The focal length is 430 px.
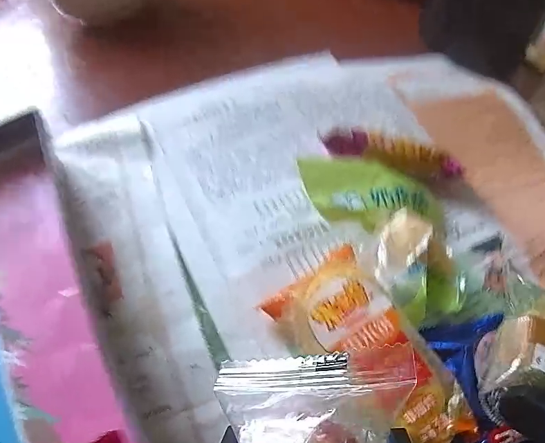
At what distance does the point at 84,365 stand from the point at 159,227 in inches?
3.10

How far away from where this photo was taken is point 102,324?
0.587ft

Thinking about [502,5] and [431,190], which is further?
[502,5]

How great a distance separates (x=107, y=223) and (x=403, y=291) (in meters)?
0.149

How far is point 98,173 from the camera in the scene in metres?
0.231

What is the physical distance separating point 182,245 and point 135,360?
0.060m

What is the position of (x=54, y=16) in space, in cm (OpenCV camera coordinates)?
(-22.5, -22.5, 36.6)

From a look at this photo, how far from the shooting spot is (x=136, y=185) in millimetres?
226

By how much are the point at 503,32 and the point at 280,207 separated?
24.8 centimetres

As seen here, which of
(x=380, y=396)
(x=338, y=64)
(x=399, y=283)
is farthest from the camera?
(x=338, y=64)

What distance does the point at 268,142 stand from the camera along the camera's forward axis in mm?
247

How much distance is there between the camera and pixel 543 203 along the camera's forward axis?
0.797 feet

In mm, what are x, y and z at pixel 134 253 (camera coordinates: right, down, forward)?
(-67, 13, 201)

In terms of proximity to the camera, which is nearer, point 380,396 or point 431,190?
point 380,396

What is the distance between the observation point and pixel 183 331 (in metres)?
0.179

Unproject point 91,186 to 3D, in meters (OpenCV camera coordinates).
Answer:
(-0.101, -0.024, 0.226)

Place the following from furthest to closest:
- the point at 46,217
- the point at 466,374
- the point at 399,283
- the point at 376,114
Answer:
the point at 376,114 > the point at 46,217 > the point at 399,283 > the point at 466,374

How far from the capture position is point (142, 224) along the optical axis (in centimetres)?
21.1

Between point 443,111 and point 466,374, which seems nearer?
point 466,374

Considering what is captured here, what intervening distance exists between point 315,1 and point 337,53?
0.344 ft

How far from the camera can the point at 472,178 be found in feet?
0.805

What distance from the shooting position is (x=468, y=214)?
0.747 feet

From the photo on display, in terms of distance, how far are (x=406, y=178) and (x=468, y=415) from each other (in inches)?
5.07
